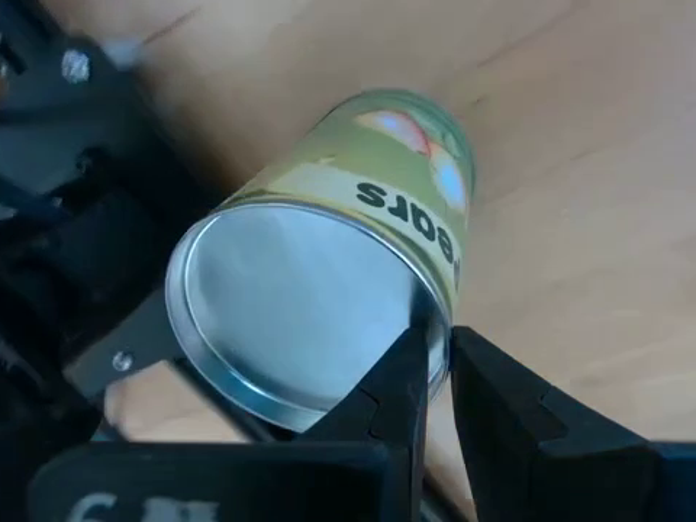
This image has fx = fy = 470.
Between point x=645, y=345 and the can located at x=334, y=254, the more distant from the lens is point x=645, y=345.
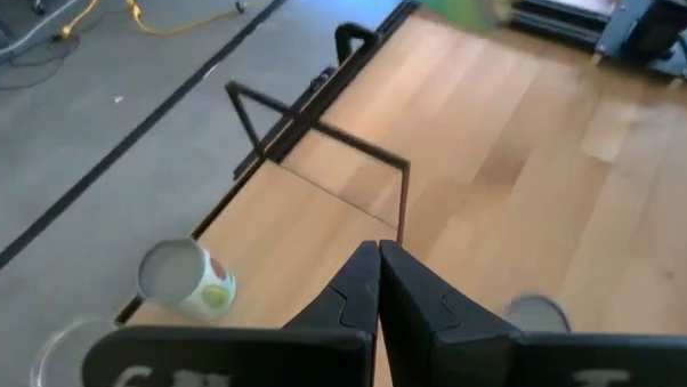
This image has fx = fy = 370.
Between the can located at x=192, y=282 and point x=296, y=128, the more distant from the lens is point x=296, y=128.
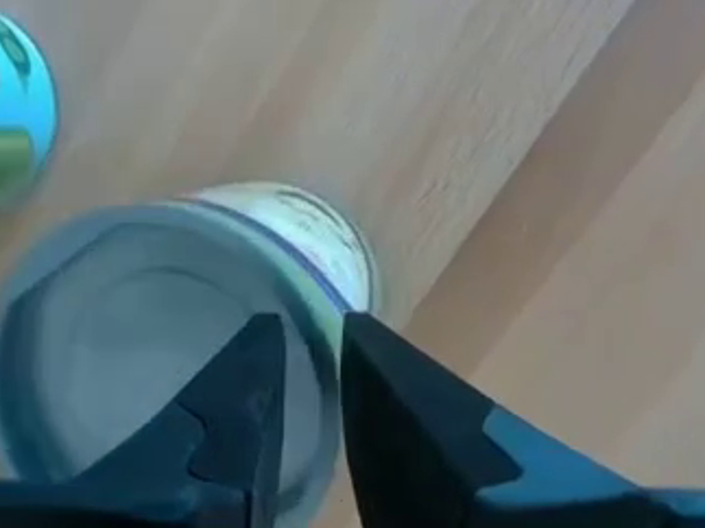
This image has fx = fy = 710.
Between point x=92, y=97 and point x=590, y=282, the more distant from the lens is point x=590, y=282.
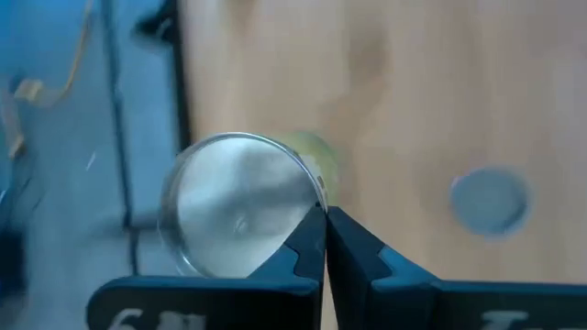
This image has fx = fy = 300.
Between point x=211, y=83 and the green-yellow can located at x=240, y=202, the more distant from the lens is point x=211, y=83.
